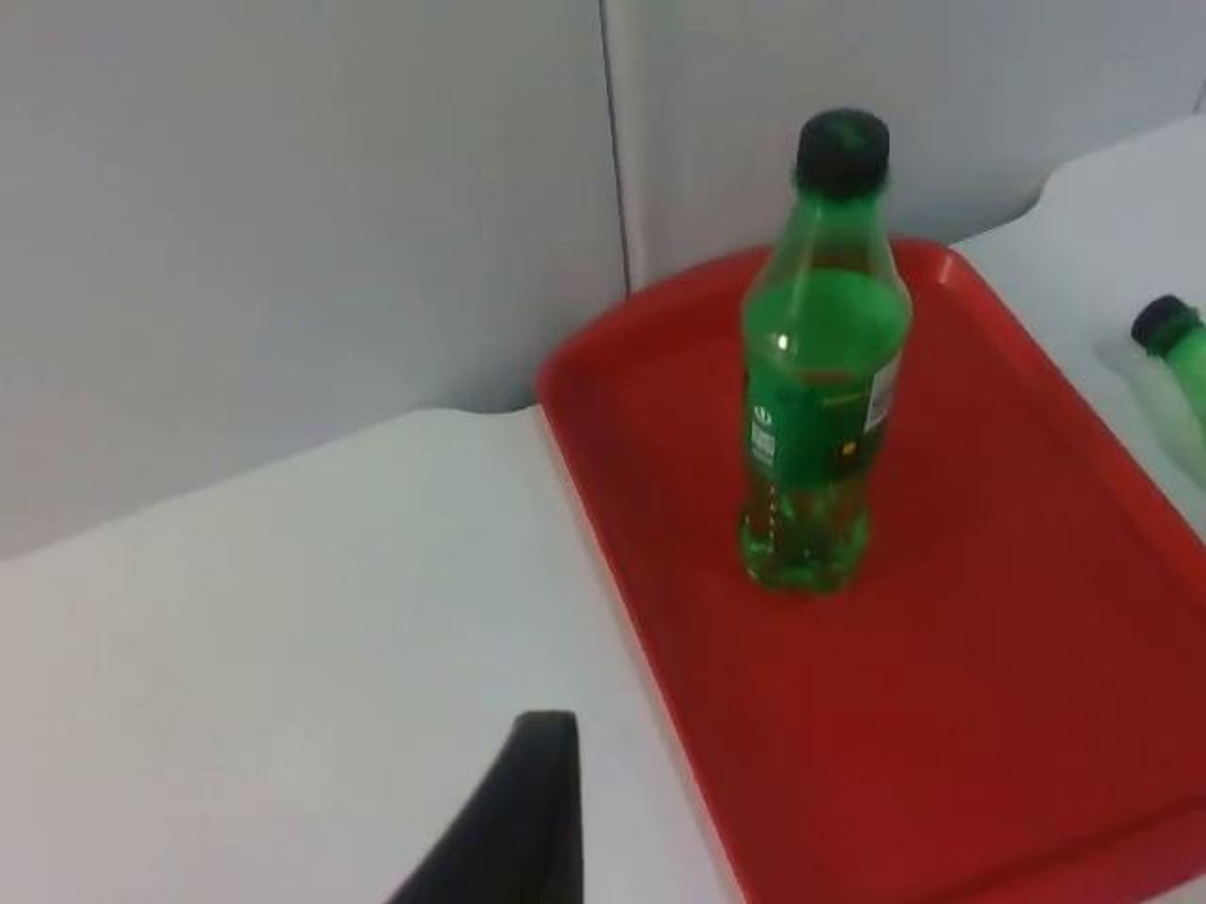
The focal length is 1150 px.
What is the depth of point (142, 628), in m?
0.558
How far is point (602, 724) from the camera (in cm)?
51.0
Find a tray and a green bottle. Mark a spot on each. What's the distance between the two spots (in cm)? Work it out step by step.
Tray: pixel (973, 726), depth ~ 49.4 cm
Green bottle: pixel (1165, 328), depth ~ 58.1 cm
Gap across the image ~ 21.7 cm
Depth gap = 58.1 - 49.4 = 8.7 cm
Straight-line distance = sqrt(gap across the image**2 + depth gap**2) = sqrt(21.7**2 + 8.7**2) = 23.4 cm
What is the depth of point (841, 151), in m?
0.365
